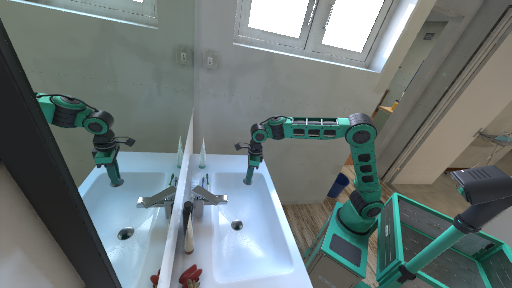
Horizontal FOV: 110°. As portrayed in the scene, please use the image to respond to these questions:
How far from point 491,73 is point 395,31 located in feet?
5.758

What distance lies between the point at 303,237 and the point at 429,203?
219.3 cm

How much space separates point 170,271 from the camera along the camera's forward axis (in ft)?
1.929

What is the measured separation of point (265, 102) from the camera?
1340 mm

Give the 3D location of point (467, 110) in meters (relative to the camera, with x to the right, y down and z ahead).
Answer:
(2.620, -0.415, 2.256)

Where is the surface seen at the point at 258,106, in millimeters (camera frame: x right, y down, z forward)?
(18, -277, 1346)

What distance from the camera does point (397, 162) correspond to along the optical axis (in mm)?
2651

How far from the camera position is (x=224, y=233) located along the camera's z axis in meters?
0.873

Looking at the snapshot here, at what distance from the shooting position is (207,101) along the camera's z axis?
4.098ft

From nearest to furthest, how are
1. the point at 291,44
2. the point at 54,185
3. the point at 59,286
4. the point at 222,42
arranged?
the point at 54,185 → the point at 59,286 → the point at 222,42 → the point at 291,44

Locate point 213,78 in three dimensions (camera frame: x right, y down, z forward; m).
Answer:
(-0.274, -0.423, 1.175)

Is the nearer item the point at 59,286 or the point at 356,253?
the point at 59,286

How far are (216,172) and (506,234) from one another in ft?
7.945

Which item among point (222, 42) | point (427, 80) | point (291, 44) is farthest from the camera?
point (427, 80)

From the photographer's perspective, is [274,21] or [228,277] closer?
[228,277]

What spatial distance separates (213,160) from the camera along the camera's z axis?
1.155 metres

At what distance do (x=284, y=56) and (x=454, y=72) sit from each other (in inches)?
89.95

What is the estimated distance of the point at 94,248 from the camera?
0.405ft

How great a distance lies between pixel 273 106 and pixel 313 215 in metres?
1.370

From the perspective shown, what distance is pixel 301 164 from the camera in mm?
1776

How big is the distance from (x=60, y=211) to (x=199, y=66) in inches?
45.91

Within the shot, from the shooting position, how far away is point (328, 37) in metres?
1.342

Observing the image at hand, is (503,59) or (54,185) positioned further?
(503,59)
